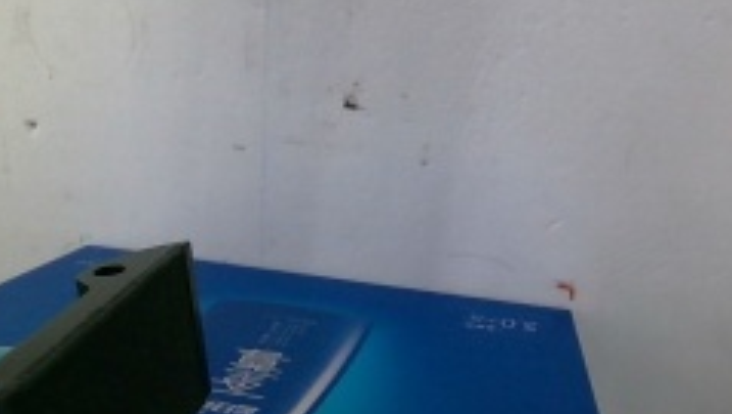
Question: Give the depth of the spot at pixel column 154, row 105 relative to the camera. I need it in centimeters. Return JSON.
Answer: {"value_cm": 33.1}

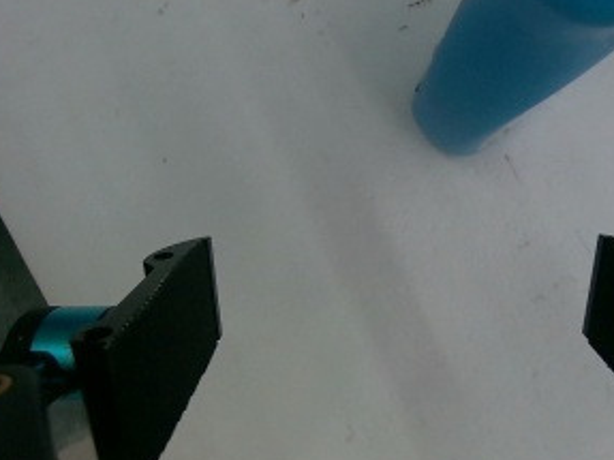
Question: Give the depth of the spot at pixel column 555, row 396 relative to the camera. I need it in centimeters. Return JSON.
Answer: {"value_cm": 21.9}

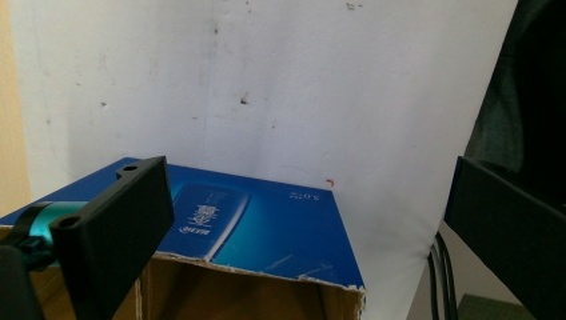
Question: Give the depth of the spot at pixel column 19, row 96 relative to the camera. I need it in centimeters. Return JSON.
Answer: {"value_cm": 31.5}

